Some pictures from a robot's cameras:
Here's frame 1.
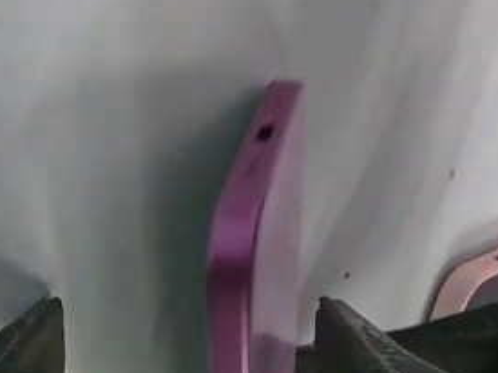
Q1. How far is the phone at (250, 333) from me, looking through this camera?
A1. about 0.128 m

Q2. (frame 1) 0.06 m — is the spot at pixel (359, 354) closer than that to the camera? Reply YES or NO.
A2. NO

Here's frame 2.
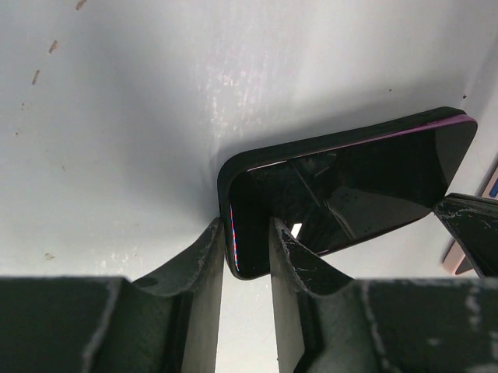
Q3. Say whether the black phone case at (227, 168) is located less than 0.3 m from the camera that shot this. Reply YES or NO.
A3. YES

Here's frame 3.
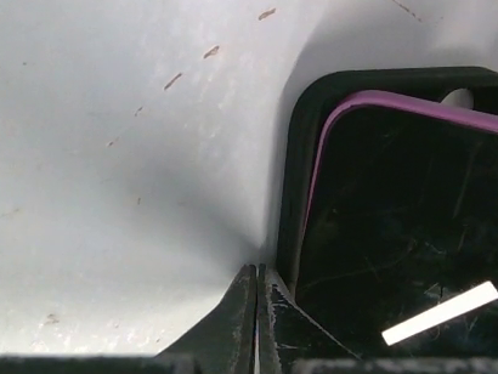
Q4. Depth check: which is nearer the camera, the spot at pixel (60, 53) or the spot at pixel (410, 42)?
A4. the spot at pixel (60, 53)

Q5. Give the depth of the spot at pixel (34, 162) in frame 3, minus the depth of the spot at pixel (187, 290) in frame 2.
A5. 0.043 m

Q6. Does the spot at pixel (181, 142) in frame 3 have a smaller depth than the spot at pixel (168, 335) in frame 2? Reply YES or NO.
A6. NO

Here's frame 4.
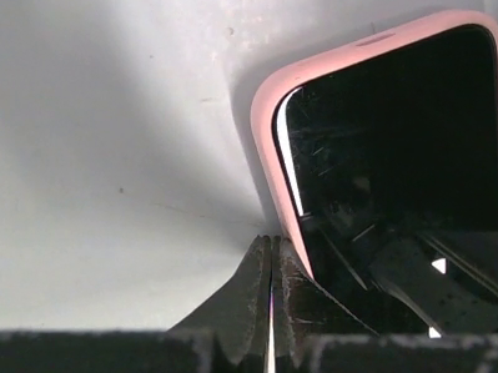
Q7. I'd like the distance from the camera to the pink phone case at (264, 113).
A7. about 0.121 m

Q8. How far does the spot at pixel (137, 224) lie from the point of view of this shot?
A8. about 0.139 m

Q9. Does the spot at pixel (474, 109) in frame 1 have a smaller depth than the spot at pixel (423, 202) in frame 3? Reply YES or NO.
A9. NO

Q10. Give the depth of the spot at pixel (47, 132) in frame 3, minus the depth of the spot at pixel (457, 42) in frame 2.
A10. -0.051 m

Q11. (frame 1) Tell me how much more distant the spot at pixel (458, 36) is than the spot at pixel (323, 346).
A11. about 0.085 m

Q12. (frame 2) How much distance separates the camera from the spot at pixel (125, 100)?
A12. about 0.108 m

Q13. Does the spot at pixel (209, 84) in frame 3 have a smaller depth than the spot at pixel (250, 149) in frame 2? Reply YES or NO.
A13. YES

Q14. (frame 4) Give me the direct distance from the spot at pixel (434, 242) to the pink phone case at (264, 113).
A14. about 0.068 m

